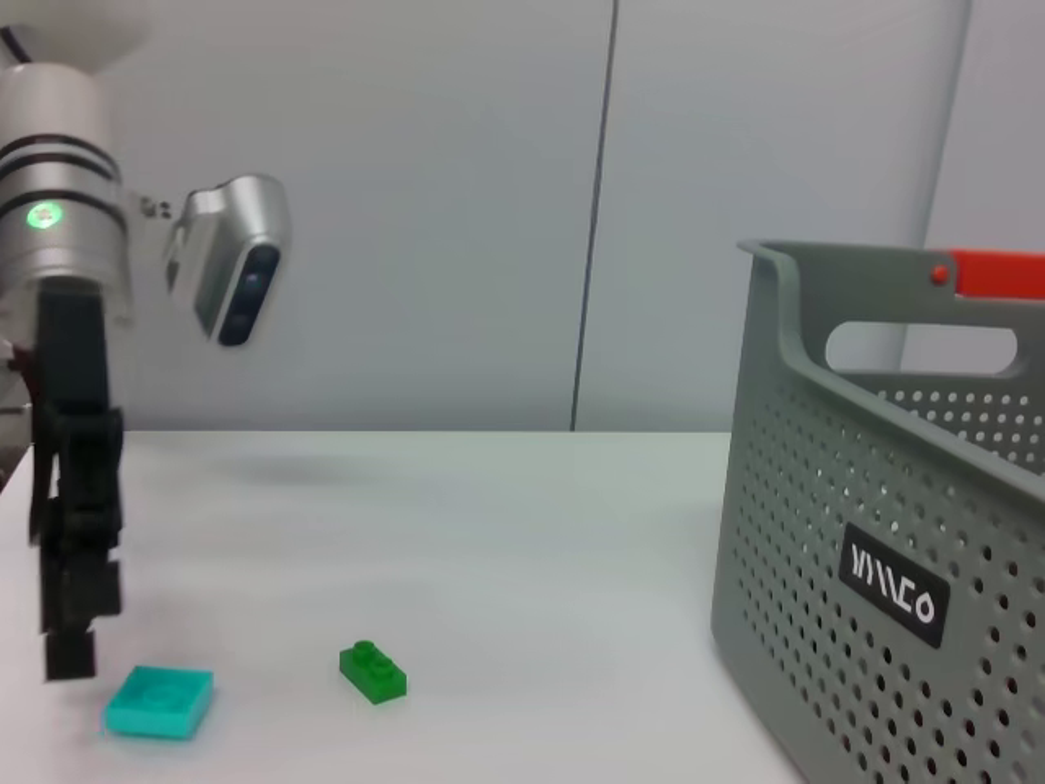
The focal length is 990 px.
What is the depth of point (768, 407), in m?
0.41
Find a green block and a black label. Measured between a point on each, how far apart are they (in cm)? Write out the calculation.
Green block: pixel (368, 668), depth ≈ 43.2 cm
Black label: pixel (887, 579), depth ≈ 32.8 cm
Gap in the image plane ≈ 19.7 cm
Depth gap = 43.2 - 32.8 = 10.4 cm
Distance = √(gap in the image plane² + depth gap²) = √(19.7² + 10.4²) = 22.3 cm
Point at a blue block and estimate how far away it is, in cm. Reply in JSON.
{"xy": [160, 703], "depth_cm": 39.1}
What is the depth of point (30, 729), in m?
0.39
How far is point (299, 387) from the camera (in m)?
0.80
